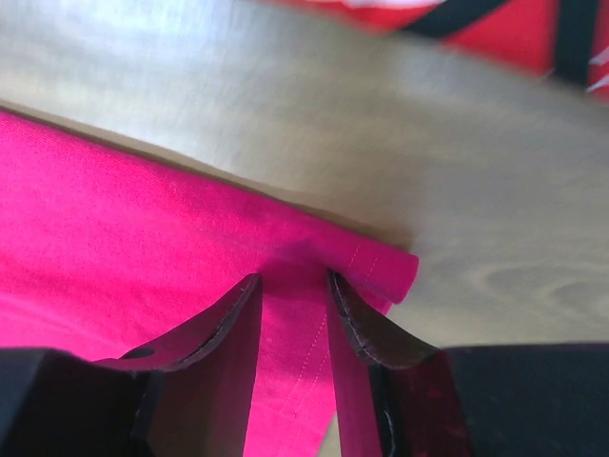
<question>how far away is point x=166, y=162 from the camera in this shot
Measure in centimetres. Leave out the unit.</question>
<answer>13.5</answer>
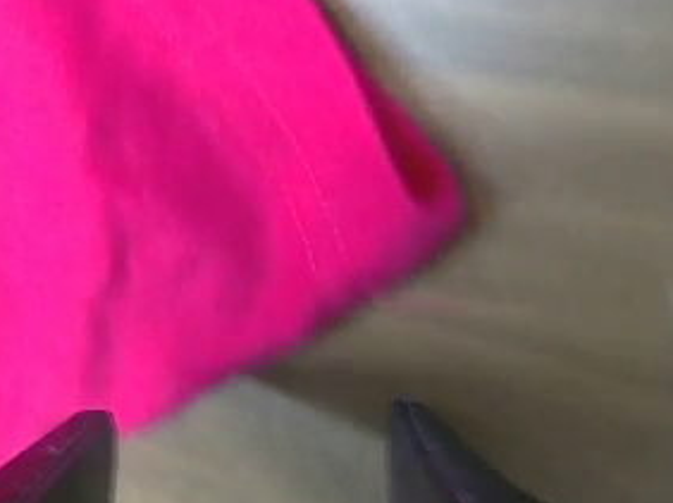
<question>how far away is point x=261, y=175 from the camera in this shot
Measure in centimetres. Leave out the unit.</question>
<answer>14.0</answer>
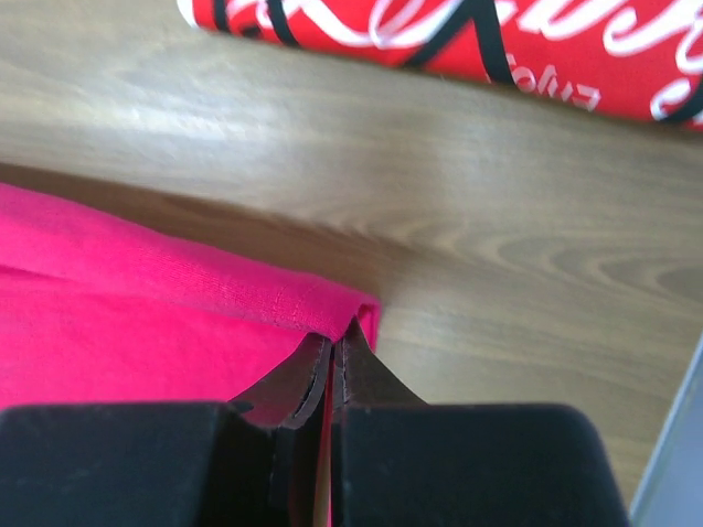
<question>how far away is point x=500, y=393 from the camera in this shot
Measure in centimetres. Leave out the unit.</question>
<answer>23.1</answer>
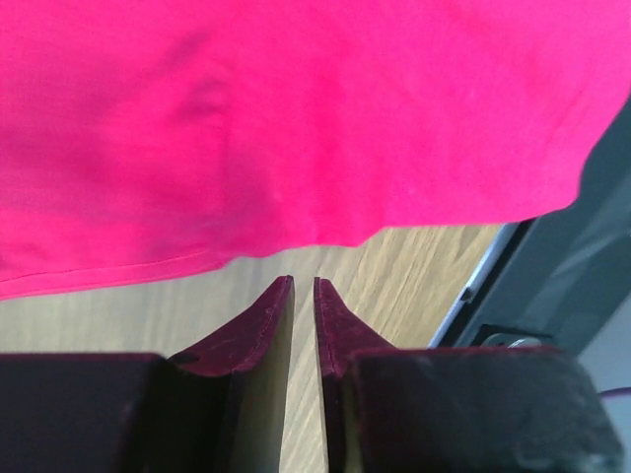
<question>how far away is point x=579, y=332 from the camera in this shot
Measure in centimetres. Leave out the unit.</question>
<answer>27.6</answer>
